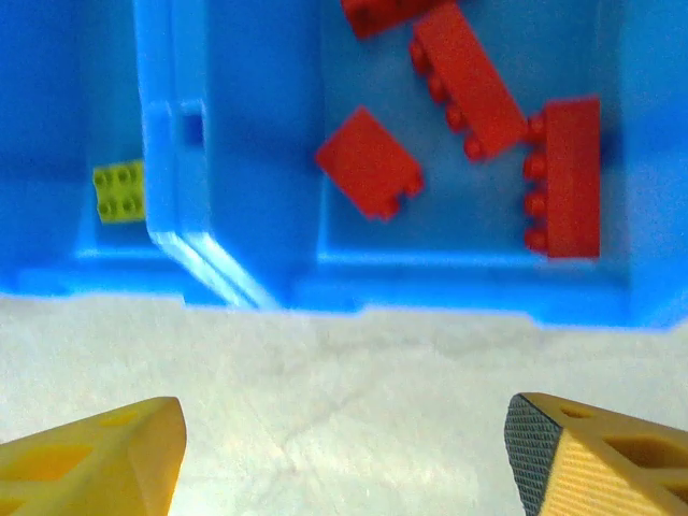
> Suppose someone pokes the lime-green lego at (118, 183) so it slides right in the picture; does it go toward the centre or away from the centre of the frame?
Toward the centre.
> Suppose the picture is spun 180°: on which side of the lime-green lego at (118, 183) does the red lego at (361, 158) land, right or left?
Left.
